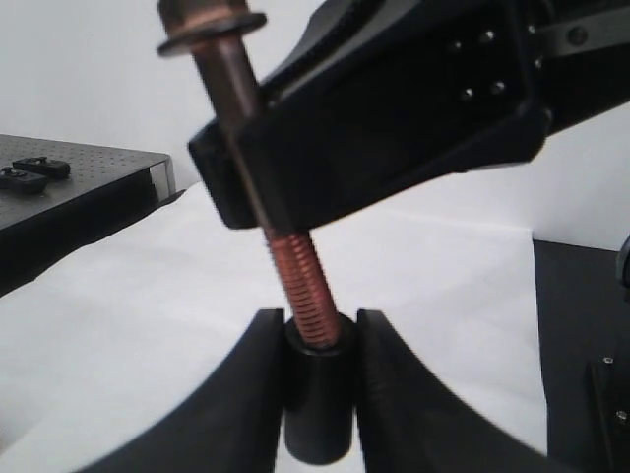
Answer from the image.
farther target (point column 201, row 224, the black sleeve seen at column 317, row 408) - Point column 201, row 224
the black sleeve seen at column 317, row 408 / the copper bolt seen at column 300, row 281 distance - 3 centimeters
distance from point column 292, row 270 to point column 201, row 224 - 67 centimeters
